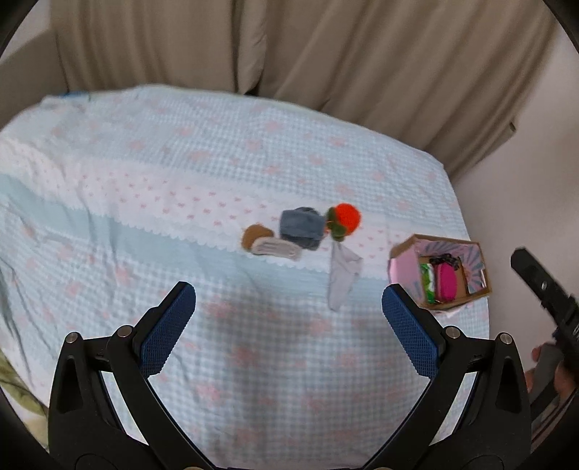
From this vantage point, how far off is the orange pompom at <347, 217>? Report lengths in inches. Round it. Write numbers in words.
=> Nineteen inches.
Tell me the distance from the camera to point <337, 92>. Report lengths in inches. Round it. Write numbers in words.
=> Twenty-eight inches.
Can you tell how much farther the camera is from the cardboard box at <477, 260> than from the brown-and-beige sock at <265, 243>? Report lengths in inches. Round it. Write numbers in words.
=> Three inches.
Where along the depth axis is the light blue checked cover at <181, 174>, counting from the camera? Report lengths in inches. Round it. Write numbers in words.
=> Eighteen inches.
Is it the folded blue-grey cloth at <301, 227> or point <277, 184> that's closer to the camera?
=> The folded blue-grey cloth at <301, 227>.
